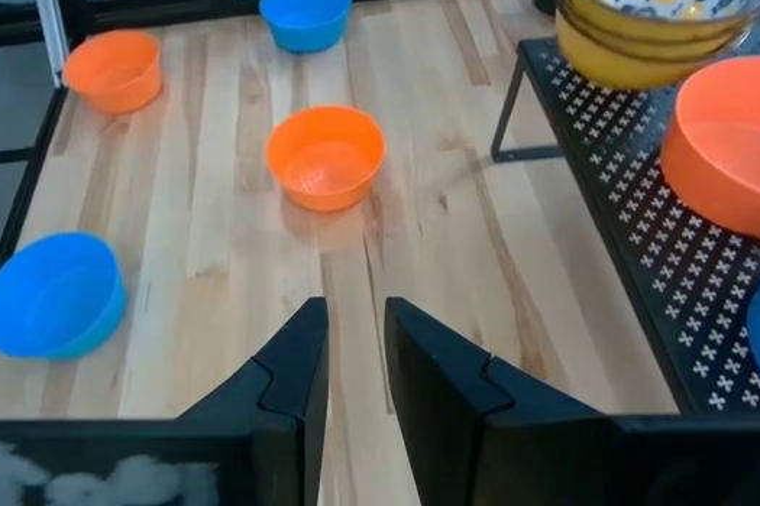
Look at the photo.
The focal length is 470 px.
[request] What's the orange bowl at [326, 145]'s width?
[reply] 11.6 cm.
